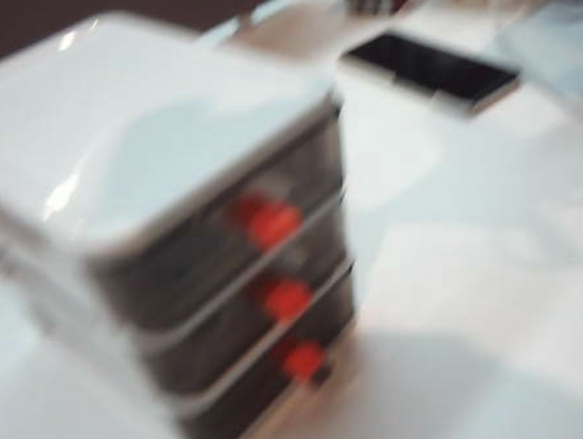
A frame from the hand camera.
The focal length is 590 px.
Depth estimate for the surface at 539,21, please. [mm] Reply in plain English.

Close to 624 mm.

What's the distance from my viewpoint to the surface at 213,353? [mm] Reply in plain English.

Around 264 mm.

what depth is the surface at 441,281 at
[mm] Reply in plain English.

Maybe 370 mm.

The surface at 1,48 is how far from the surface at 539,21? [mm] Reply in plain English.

517 mm or so.

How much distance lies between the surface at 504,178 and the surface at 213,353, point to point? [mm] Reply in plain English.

It comes to 275 mm.

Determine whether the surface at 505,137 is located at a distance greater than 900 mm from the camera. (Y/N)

N

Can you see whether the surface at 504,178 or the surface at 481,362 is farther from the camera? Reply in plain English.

The more distant is the surface at 504,178.

